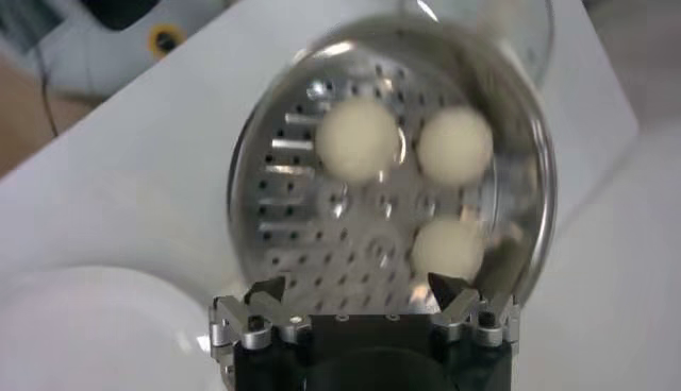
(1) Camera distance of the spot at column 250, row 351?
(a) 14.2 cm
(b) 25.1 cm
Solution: (a) 14.2 cm
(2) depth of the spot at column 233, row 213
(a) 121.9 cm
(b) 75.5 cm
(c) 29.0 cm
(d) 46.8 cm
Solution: (c) 29.0 cm
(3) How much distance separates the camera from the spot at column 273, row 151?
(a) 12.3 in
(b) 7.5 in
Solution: (a) 12.3 in
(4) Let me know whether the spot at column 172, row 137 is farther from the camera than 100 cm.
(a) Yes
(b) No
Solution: (b) No
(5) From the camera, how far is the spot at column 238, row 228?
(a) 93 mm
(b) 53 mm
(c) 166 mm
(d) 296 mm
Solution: (d) 296 mm
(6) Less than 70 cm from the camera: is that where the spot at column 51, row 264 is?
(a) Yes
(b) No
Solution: (a) Yes
